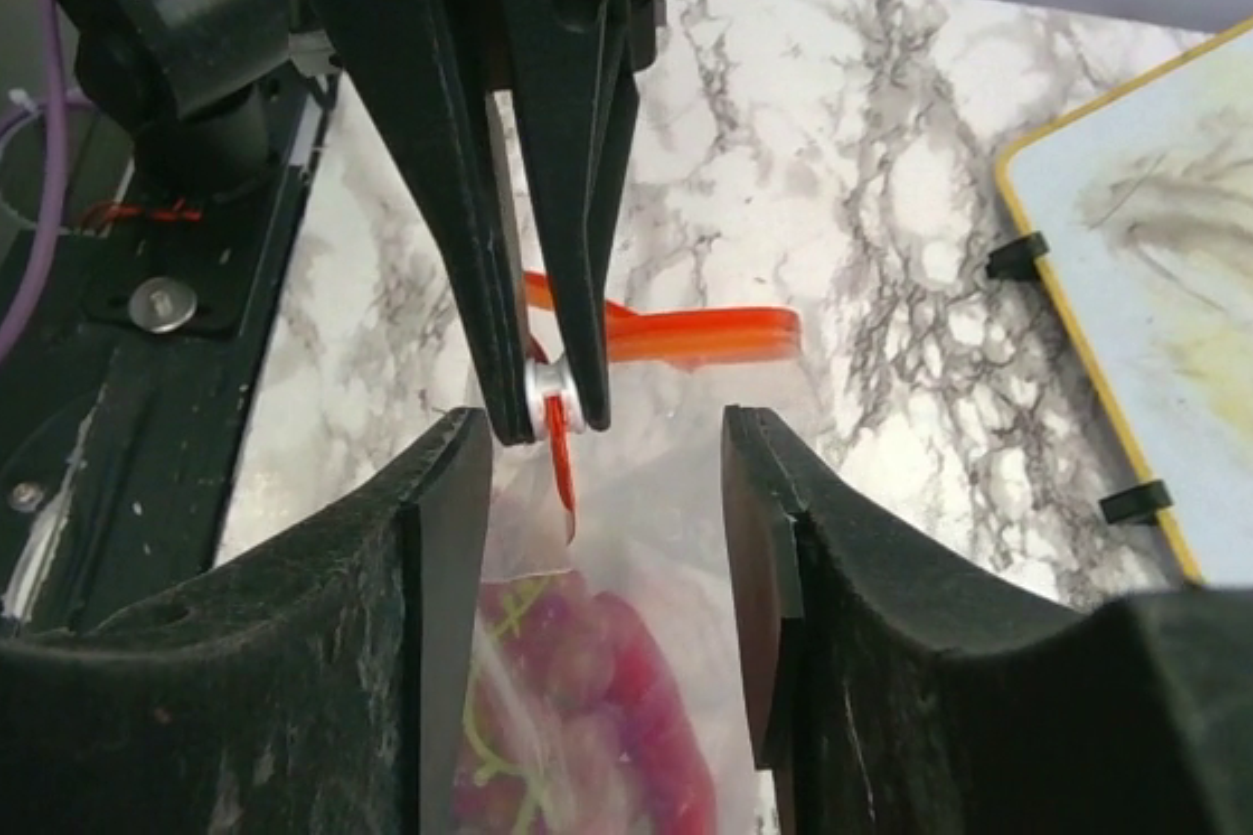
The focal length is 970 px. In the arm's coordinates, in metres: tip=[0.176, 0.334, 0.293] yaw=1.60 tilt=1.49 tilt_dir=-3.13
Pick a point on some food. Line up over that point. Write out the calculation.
Food: at (578, 762)
Spot straight below the gripper: (501, 756)
Gap right in the image ≈ 0.028 m
Gap up in the image ≈ -0.003 m
Image right, in the arm's axes = (cos(yaw), sin(yaw)) = (cos(1.60), sin(1.60)) = (-0.029, 1.000)
Image up, in the arm's axes = (-sin(yaw), cos(yaw)) = (-1.000, -0.029)
Move = gap right × image right + gap up × image up = 0.028 × (-0.029, 1.000) + (-0.003) × (-1.000, -0.029) = (0.002, 0.028) m
Target = tip + move = (0.176, 0.334) + (0.002, 0.028) = (0.178, 0.362) m
Distance to move = √(0.002² + 0.028²) = 0.028 m
Lined up before the move (within 0.02 m)? 0.028 ≥ 0.02, so no
